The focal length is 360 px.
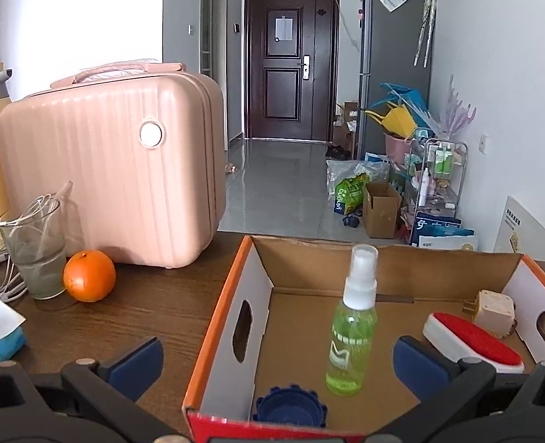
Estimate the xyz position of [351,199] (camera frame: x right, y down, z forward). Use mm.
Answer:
(540, -156, 2443)

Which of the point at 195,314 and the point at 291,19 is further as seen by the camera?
the point at 291,19

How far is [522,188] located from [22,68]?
373.4 cm

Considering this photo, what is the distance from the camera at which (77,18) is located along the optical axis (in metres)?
2.27

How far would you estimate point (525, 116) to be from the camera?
1.13m

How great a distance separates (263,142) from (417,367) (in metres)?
4.60

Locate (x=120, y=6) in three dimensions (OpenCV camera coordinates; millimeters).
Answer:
(-1142, -1647, 2210)

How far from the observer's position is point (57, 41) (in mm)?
2370

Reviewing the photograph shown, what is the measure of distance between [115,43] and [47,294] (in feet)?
8.55

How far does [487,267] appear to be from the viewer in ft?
1.19

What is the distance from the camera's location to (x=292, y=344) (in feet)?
1.07

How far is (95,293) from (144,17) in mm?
2561

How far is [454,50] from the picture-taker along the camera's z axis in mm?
1934

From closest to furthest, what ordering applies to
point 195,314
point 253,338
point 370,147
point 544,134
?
point 253,338, point 195,314, point 544,134, point 370,147

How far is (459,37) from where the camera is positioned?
1821 millimetres

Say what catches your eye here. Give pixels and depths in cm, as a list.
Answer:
- dark wooden bench (156,306): 38.0 cm
- white nozzle (360,287): 23.3 cm

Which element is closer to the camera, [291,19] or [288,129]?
[291,19]

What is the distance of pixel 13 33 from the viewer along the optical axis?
2372 mm
